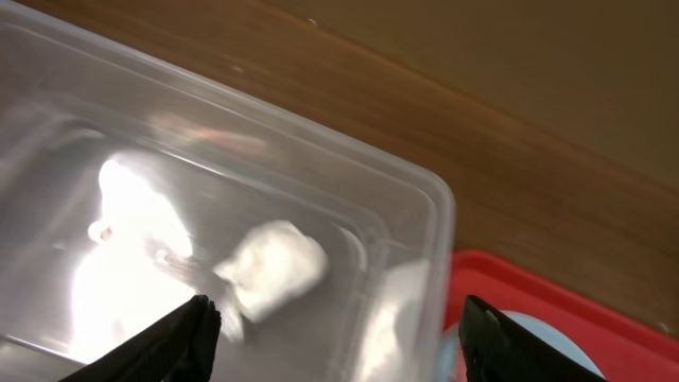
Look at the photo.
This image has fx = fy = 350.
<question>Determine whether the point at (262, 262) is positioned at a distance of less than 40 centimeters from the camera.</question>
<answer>Yes</answer>
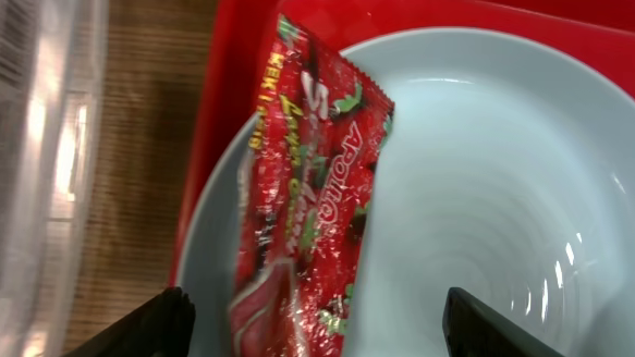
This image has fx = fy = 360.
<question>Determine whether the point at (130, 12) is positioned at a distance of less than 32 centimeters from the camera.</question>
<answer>Yes</answer>
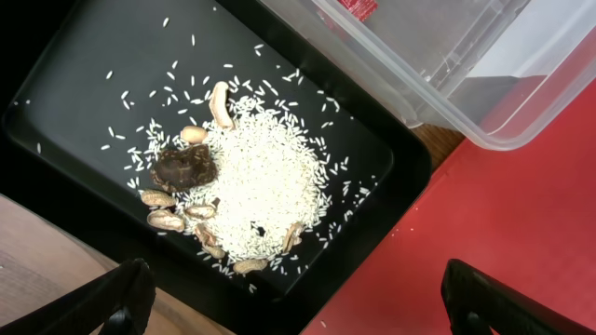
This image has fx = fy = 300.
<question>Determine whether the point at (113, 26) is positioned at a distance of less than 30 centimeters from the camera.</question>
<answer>Yes</answer>
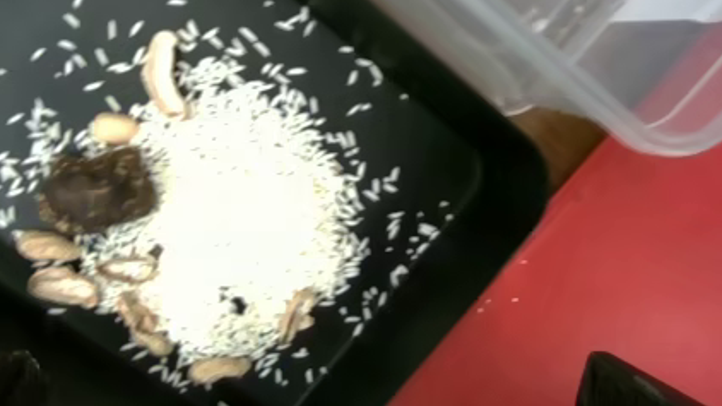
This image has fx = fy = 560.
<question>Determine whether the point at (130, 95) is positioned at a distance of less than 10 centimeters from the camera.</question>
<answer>No</answer>
